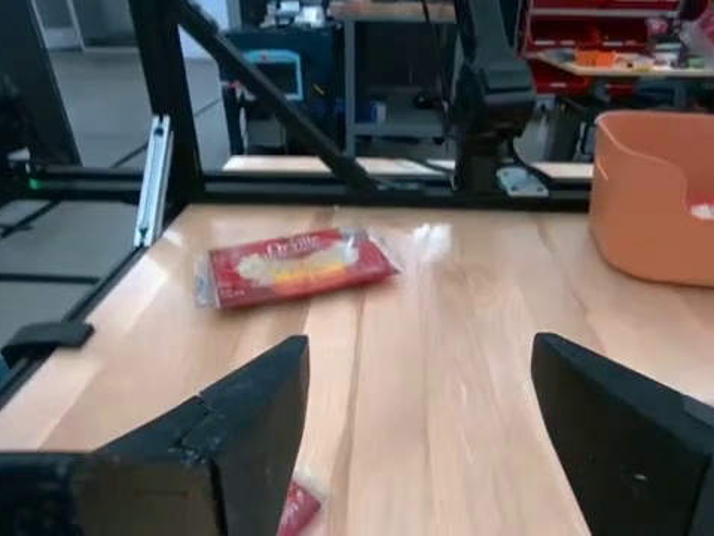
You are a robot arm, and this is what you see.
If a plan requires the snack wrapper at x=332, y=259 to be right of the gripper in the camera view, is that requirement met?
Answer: No.
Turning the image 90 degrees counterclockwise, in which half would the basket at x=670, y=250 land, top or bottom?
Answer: Top.
